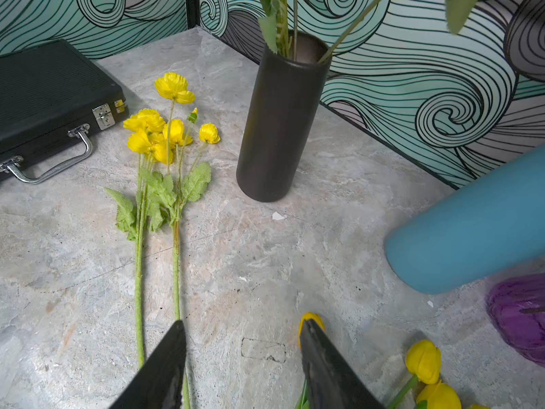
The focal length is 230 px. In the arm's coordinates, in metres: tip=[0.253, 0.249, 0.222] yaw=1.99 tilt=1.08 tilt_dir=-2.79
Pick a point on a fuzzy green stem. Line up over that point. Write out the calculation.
Fuzzy green stem: at (414, 379)
Going straight down, the gripper lands at: (215, 361)
Gap right in the image ~ 0.238 m
Gap up in the image ~ -0.015 m
Image right, in the arm's axes = (cos(yaw), sin(yaw)) = (cos(1.99), sin(1.99)) = (-0.407, 0.913)
Image up, in the arm's axes = (-sin(yaw), cos(yaw)) = (-0.913, -0.407)
Move = gap right * image right + gap up * image up = 0.238 * (-0.407, 0.913) + (-0.015) * (-0.913, -0.407) = (-0.083, 0.223) m
Goal = tip + move = (0.253, 0.249) + (-0.083, 0.223) = (0.170, 0.472) m
Length of the move = sqrt((-0.083)**2 + 0.223**2) = 0.238 m
Already lined up (within 0.02 m)? 0.238 >= 0.02, so no
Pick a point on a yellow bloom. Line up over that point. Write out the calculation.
Yellow bloom: at (170, 84)
Going straight down, the gripper lands at: (215, 361)
Gap right in the image ~ -0.107 m
Gap up in the image ~ 0.369 m
Image right, in the arm's axes = (cos(yaw), sin(yaw)) = (cos(1.99), sin(1.99)) = (-0.407, 0.913)
Image up, in the arm's axes = (-sin(yaw), cos(yaw)) = (-0.913, -0.407)
Move = gap right * image right + gap up * image up = -0.107 * (-0.407, 0.913) + 0.369 * (-0.913, -0.407) = (-0.293, -0.248) m
Goal = tip + move = (0.253, 0.249) + (-0.293, -0.248) = (-0.040, 0.001) m
Length of the move = sqrt((-0.293)**2 + (-0.248)**2) = 0.384 m
Already lined up (within 0.02 m)? 0.384 >= 0.02, so no
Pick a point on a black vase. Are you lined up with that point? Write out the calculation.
Black vase: at (289, 86)
Going straight down, the gripper lands at: (215, 361)
Gap right in the image ~ 0.053 m
Gap up in the image ~ 0.220 m
Image right, in the arm's axes = (cos(yaw), sin(yaw)) = (cos(1.99), sin(1.99)) = (-0.407, 0.913)
Image up, in the arm's axes = (-sin(yaw), cos(yaw)) = (-0.913, -0.407)
Move = gap right * image right + gap up * image up = 0.053 * (-0.407, 0.913) + 0.220 * (-0.913, -0.407) = (-0.222, -0.041) m
Goal = tip + move = (0.253, 0.249) + (-0.222, -0.041) = (0.031, 0.208) m
Length of the move = sqrt((-0.222)**2 + (-0.041)**2) = 0.226 m
Lined up (within 0.02 m)? 0.226 >= 0.02, so no
